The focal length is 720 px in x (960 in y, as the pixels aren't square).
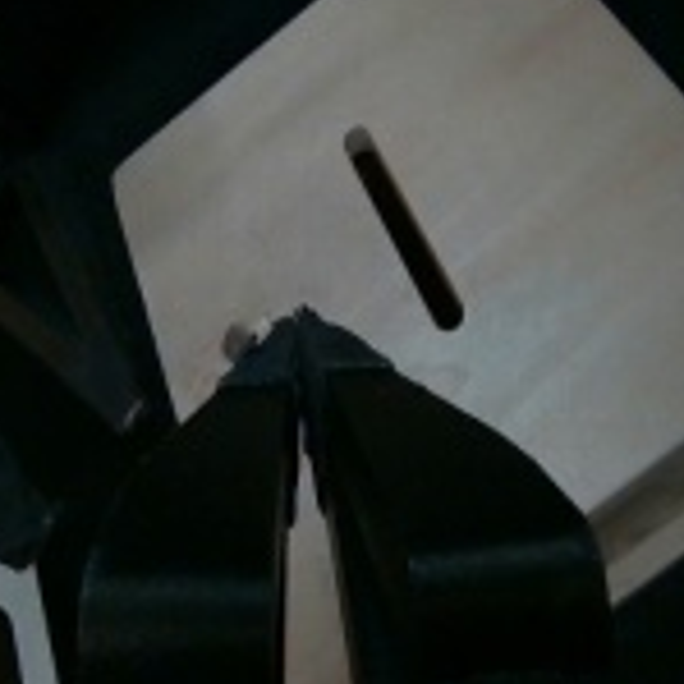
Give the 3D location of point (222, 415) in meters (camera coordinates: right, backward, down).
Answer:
(-0.017, -0.102, 0.008)

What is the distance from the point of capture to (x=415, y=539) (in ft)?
0.25

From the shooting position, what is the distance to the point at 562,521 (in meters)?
0.08

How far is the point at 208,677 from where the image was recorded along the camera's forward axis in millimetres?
72

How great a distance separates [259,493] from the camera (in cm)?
8.5

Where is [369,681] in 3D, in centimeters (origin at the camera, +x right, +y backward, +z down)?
(0.4, -10.9, 3.7)

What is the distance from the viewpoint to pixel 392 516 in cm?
8.1

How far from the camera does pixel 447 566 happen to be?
7.5 centimetres

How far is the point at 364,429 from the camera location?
0.10m

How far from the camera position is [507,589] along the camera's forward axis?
0.246 ft

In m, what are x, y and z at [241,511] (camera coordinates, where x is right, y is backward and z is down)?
(-0.011, -0.081, 0.014)

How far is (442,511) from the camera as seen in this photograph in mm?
81

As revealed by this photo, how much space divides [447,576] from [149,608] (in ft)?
0.10
